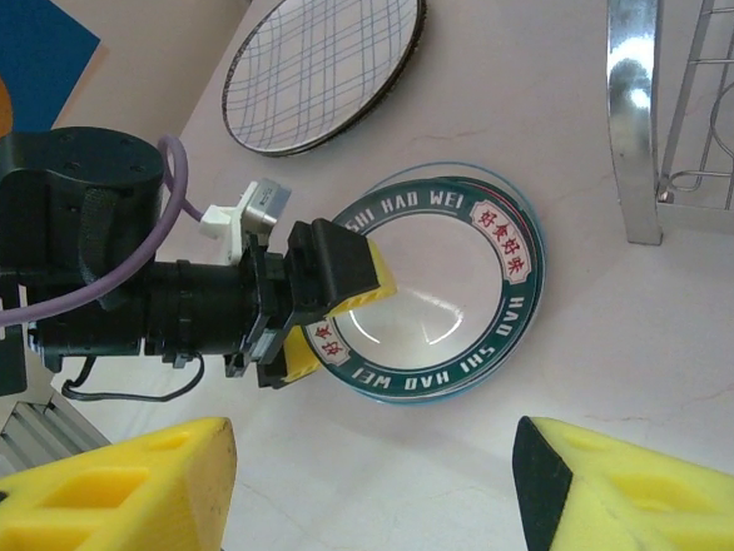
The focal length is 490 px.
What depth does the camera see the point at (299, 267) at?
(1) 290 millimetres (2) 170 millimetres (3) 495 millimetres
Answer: 1
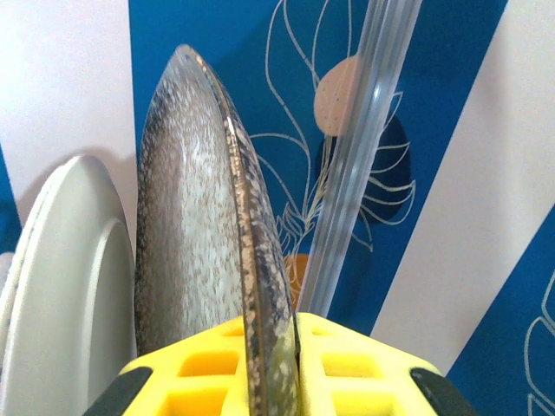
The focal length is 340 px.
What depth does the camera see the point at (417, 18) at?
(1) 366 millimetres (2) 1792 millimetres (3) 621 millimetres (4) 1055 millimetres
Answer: 1
